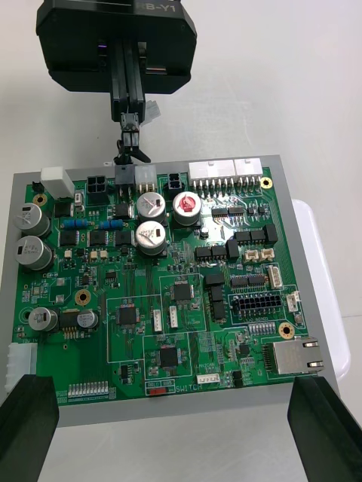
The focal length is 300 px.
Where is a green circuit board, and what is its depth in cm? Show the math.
Location: (113, 358)
Opposite edges: (16, 297), (294, 272)
Span in the image = √((294 − 16)² + (297 − 272)²) = 279 px
True span ≈ 16.8 cm
Depth = focal length × true span ÷ span in the image = 300 × 16.8 ÷ 279 = 18.1 cm
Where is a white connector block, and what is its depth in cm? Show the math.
Location: (56, 183)
Opposite edges: (42, 183), (72, 182)
Span in the image = √((72 − 42)² + (183 − 182)²) = 30 px
True span ≈ 1.8 cm
Depth = focal length × true span ÷ span in the image = 300 × 1.8 ÷ 30 = 18.0 cm
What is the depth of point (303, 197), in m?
0.384
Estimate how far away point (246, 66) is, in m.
0.462
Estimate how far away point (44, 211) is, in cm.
19.5
